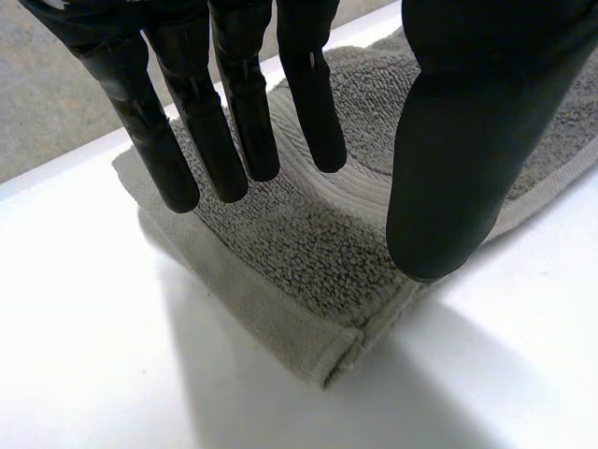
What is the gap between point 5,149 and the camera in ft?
1.92

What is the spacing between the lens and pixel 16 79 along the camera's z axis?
21.94 inches

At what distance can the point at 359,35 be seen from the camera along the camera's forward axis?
66.1 centimetres

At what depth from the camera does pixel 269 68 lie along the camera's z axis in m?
0.65

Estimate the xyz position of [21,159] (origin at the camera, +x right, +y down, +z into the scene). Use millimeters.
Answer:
(-458, -112, 599)

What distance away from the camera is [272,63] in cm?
67.0

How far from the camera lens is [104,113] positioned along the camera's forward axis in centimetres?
62.4

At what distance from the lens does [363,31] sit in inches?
26.35

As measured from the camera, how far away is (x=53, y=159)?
603mm

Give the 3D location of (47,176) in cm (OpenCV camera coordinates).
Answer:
(-38.1, -7.7, 54.8)

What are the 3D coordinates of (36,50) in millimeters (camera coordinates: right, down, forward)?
(-400, -269, 554)

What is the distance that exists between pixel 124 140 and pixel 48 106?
0.14m

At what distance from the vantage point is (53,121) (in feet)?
1.96
